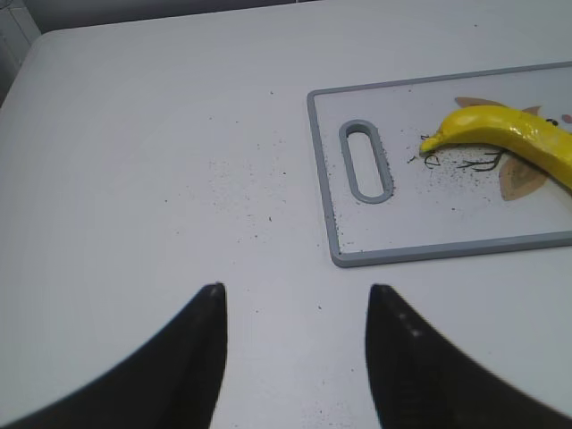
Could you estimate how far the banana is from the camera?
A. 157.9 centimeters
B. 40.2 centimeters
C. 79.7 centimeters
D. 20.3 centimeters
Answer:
B
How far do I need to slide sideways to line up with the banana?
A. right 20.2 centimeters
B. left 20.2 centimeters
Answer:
A
